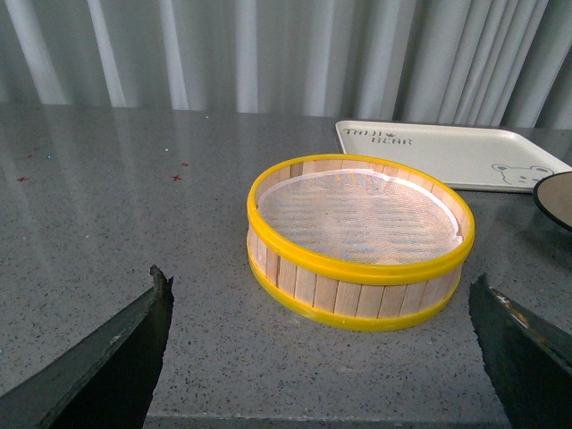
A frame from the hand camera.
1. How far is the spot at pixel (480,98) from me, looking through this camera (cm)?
76.1 cm
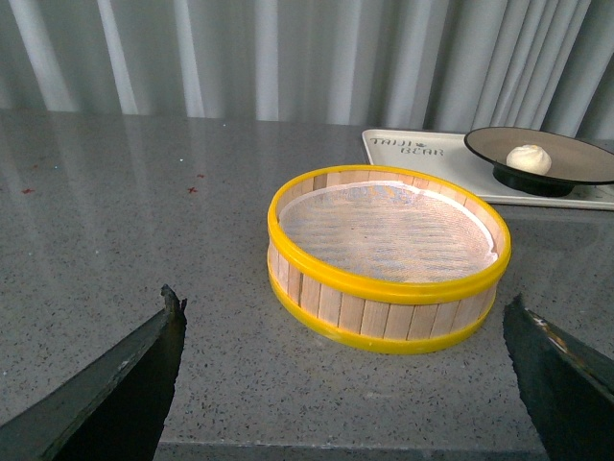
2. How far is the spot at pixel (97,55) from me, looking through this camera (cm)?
75.3 cm
